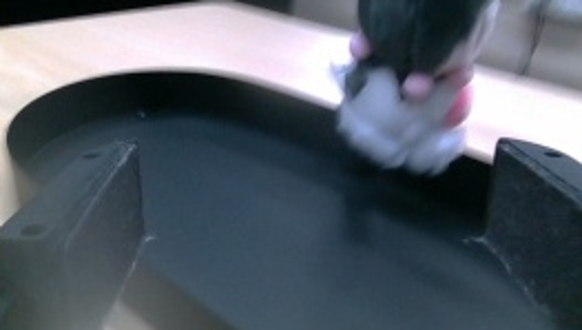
* **distance to the surface at [567, 34] minus distance to the tray seen at [248, 238]:** 1033 millimeters.
* **distance to the surface at [262, 69] minus distance to the surface at [162, 260]:** 233 millimeters.
* **distance to the surface at [273, 165] minus distance to the plush toy seen at [414, 38]:** 74 millimeters.
* **distance to the surface at [14, 65] minus distance to the surface at [476, 304]:** 183 millimeters.
* **estimated 3D distance, the plush toy seen at [414, 38] to the tray seen at [248, 238]:** 110 millimeters.
* **3D dist the surface at [408, 40] to the surface at [567, 34]:** 1270 millimeters.
